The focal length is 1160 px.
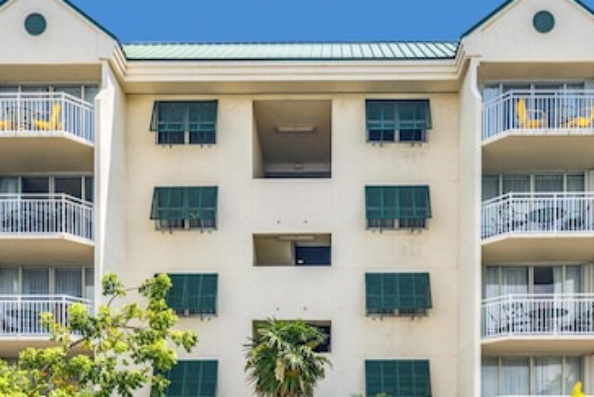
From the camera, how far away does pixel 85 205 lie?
1297 inches

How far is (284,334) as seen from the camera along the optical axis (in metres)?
31.4

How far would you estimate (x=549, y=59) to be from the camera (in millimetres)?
32891

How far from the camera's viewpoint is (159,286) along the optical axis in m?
21.4

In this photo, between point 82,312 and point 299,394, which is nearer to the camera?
point 82,312

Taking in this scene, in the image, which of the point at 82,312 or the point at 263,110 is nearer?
the point at 82,312

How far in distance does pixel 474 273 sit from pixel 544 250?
2484 millimetres

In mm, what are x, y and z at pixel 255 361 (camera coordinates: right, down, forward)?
(-1126, 4413, 31159)

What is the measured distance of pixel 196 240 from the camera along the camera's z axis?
113 ft

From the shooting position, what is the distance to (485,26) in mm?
32876

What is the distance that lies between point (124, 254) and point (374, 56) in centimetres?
960

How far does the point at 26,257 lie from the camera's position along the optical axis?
111ft

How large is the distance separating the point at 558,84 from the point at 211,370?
13233 mm

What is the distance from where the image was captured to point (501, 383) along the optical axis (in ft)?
111

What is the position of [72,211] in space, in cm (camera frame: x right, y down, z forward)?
(-636, 37, 3276)

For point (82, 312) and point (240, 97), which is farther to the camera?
point (240, 97)

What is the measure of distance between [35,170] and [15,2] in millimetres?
4989

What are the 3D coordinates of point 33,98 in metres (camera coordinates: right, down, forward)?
(-7.47, -2.82, 32.83)

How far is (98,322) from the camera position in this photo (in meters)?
21.5

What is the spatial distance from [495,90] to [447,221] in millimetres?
4109

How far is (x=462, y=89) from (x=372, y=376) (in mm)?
8856
